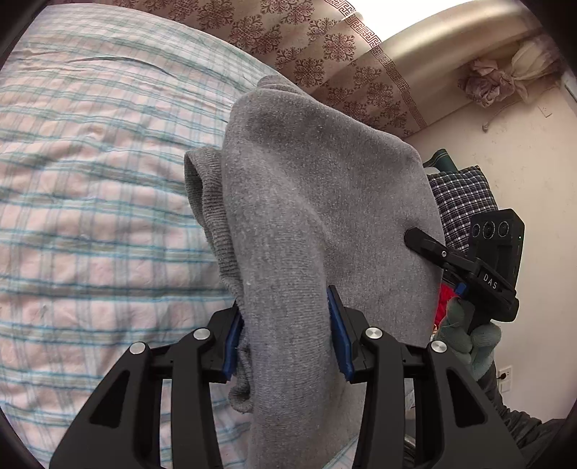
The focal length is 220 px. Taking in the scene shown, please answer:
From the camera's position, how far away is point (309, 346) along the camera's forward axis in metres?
0.080

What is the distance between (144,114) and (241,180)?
0.198m

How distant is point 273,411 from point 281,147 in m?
0.131

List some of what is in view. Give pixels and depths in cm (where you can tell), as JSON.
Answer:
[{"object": "grey pants", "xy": [310, 202], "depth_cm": 12.1}, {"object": "checked bedsheet", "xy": [90, 217]}]

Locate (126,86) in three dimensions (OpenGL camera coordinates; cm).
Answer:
(-19.5, 18.4, -16.9)

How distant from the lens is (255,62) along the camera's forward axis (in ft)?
1.275

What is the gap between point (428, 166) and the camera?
3.282 feet

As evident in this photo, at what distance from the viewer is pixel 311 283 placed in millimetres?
91

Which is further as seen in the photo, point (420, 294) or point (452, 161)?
point (452, 161)

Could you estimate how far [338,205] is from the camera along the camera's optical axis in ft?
0.449

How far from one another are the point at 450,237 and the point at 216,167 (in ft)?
3.036

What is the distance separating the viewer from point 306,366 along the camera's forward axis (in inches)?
3.01

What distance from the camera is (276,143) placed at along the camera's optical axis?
12.0cm

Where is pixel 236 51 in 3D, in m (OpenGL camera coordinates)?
(-0.107, 0.397, -0.344)

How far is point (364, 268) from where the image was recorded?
0.137 m

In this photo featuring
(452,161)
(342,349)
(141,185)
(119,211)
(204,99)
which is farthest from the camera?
(452,161)

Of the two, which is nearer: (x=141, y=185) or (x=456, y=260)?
(x=456, y=260)

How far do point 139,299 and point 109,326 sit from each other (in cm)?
3.3
